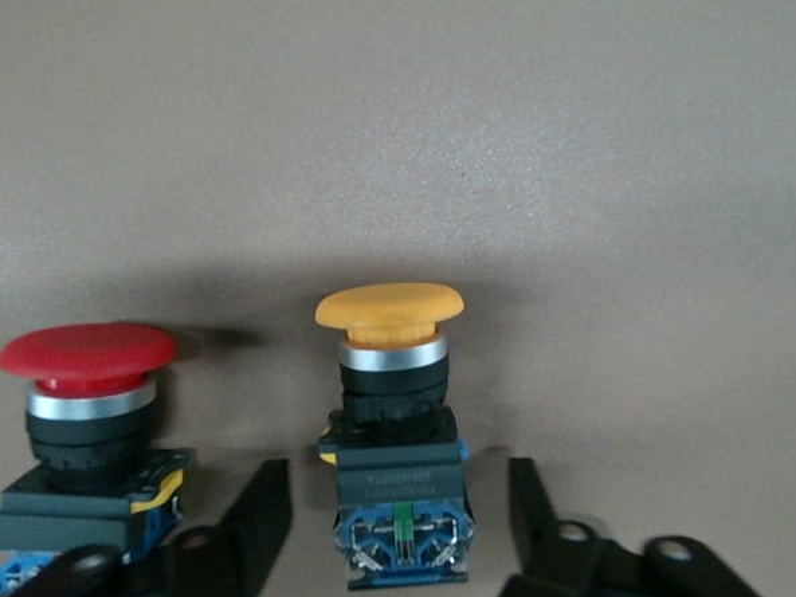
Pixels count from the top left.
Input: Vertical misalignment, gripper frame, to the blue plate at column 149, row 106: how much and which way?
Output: I can't find the blue plate in this picture.
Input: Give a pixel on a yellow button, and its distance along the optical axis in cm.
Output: column 392, row 370, 14.3 centimeters
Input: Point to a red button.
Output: column 87, row 397
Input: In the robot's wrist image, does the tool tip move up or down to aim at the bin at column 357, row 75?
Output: I don't see the bin anywhere in the frame.
